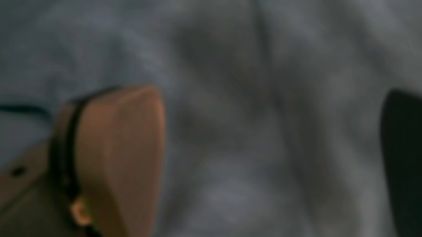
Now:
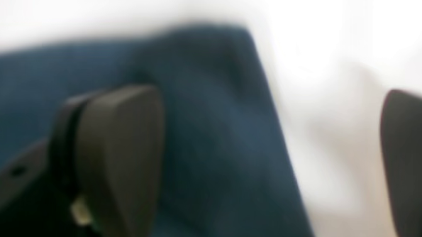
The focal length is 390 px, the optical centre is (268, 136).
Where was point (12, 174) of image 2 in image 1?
on the gripper
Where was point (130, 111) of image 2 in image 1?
on the gripper
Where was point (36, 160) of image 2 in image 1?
on the gripper
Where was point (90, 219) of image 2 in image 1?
on the gripper
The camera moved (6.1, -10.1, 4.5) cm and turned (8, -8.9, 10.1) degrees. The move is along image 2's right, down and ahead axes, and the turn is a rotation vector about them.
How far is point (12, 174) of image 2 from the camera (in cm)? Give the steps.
Same point in image 1: it moves with the camera, so can't triangulate
Estimated depth ≈ 7.4 cm
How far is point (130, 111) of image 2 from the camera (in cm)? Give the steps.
Same point in image 1: it moves with the camera, so can't triangulate
Estimated depth ≈ 9.0 cm
